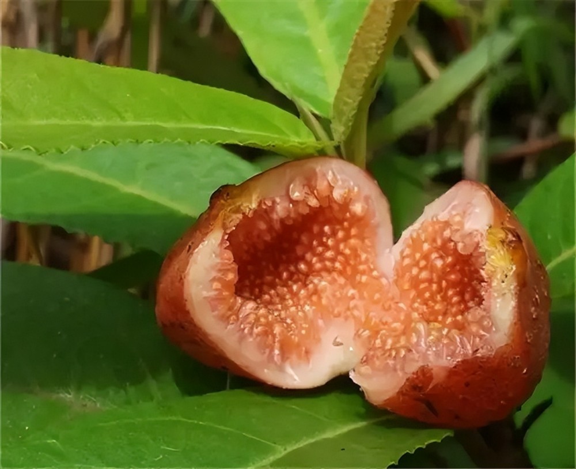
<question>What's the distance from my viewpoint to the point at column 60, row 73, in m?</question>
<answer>0.110m</answer>
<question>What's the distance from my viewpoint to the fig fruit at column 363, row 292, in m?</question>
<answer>0.122m</answer>
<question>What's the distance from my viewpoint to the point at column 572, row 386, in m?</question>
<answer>0.140m</answer>
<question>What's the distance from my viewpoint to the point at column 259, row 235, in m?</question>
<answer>0.123m</answer>
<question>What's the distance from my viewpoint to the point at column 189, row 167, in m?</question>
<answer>0.146m</answer>
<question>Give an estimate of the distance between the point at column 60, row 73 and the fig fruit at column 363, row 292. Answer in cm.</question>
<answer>3.9cm</answer>
